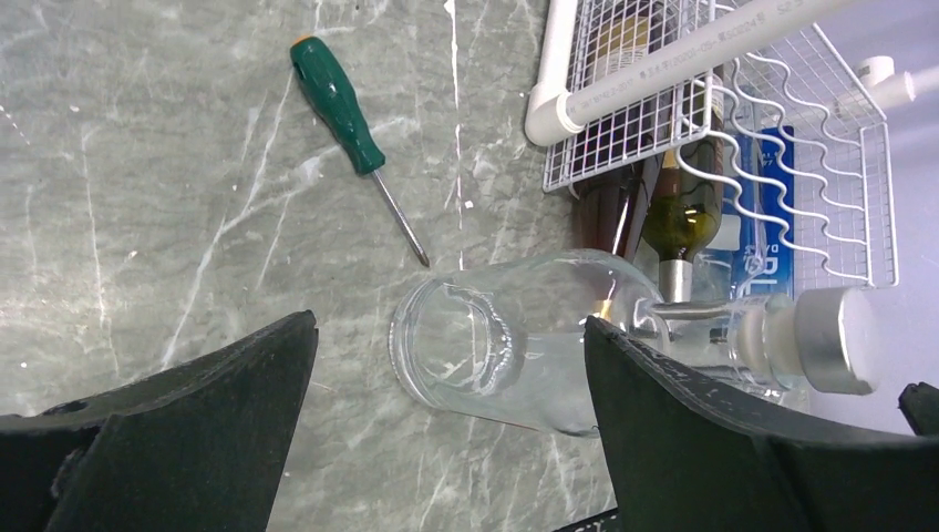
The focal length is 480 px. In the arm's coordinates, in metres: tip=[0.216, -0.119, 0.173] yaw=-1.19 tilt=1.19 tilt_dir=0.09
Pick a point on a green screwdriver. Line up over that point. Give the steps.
Green screwdriver: pixel (323, 82)
Spot straight below the gripper: (292, 343)
Offset right in the image ≈ -0.004 m
Offset up in the image ≈ 0.152 m
Image right, in the arm's axes = (cos(yaw), sin(yaw)) = (cos(-1.19), sin(-1.19)) = (0.372, -0.928)
Image up, in the arm's axes = (-sin(yaw), cos(yaw)) = (0.928, 0.372)
Move = offset right · image right + offset up · image up = -0.004 · (0.372, -0.928) + 0.152 · (0.928, 0.372) = (0.140, 0.060) m
Goal = tip + move = (0.216, -0.119) + (0.140, 0.060) = (0.356, -0.059) m
Distance to move = √(0.140² + 0.060²) = 0.152 m
Lined up to begin with (within 0.02 m)? 0.152 ≥ 0.02, so no
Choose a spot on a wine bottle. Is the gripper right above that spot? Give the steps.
Wine bottle: pixel (682, 216)
Spot straight below the gripper: (292, 343)
Offset right in the image ≈ 0.314 m
Offset up in the image ≈ 0.123 m
Image right, in the arm's axes = (cos(yaw), sin(yaw)) = (cos(-1.19), sin(-1.19)) = (0.372, -0.928)
Image up, in the arm's axes = (-sin(yaw), cos(yaw)) = (0.928, 0.372)
Move = offset right · image right + offset up · image up = 0.314 · (0.372, -0.928) + 0.123 · (0.928, 0.372) = (0.231, -0.246) m
Goal = tip + move = (0.216, -0.119) + (0.231, -0.246) = (0.447, -0.365) m
Distance to move = √(0.231² + (-0.246)²) = 0.337 m
Lined up (within 0.02 m)? 0.337 ≥ 0.02, so no
